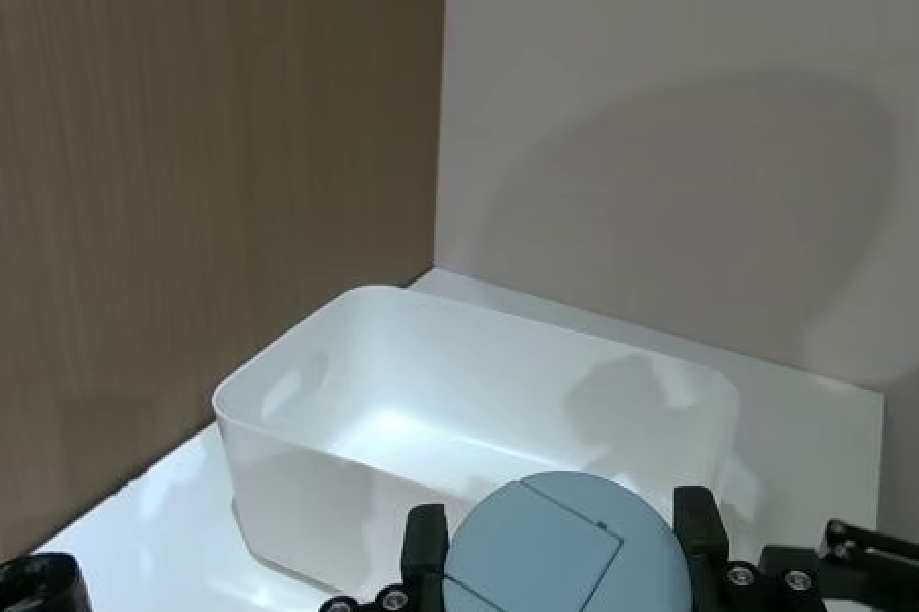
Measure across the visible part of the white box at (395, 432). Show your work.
True size ≈ 29.4 cm
Endpoints: (233, 475), (681, 359)
Size in the image = √((681 − 233)² + (475 − 359)²) = 463 px
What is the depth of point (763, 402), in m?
0.73
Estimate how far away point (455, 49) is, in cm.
81.5
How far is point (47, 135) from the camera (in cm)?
44.5
